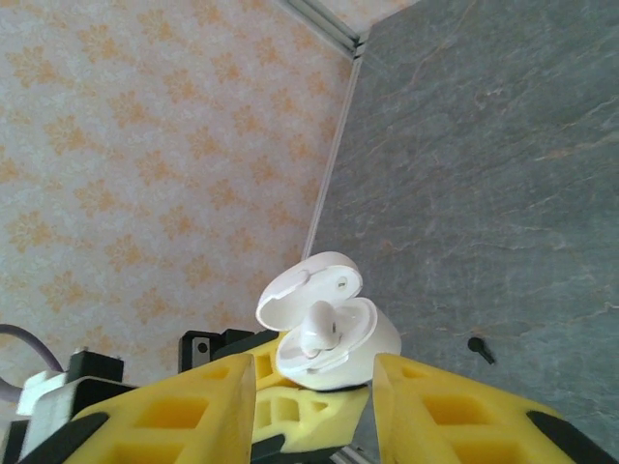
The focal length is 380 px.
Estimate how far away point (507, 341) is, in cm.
38.4
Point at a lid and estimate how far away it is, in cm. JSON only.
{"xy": [327, 277], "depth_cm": 14.0}
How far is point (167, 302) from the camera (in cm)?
63.0
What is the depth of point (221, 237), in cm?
68.2
